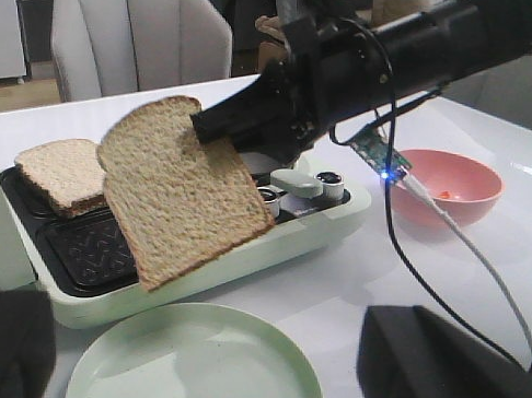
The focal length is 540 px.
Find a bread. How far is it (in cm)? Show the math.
Location: (184, 200)
Edges: (133, 111), (211, 260)
Size in the image = √((211 − 133)² + (260 − 111)²) = 168 px
Physical size ≈ 12.7 cm
Distance from the camera = focal length × physical size / size in the image = 540 × 12.7 / 168 = 40.8 cm
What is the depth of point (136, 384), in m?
0.41
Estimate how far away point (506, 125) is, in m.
0.91
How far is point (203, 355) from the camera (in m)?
0.44
